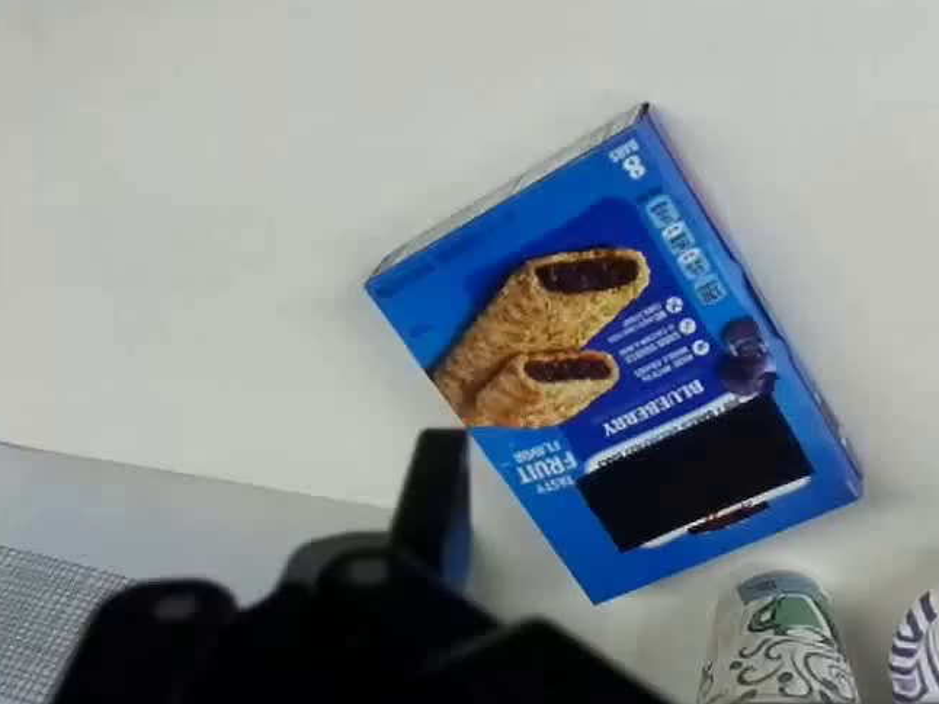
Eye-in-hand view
The blue snack box has a width of 148 millimetres.
From the viewpoint of this photo, the blue snack box is 464 millimetres away.
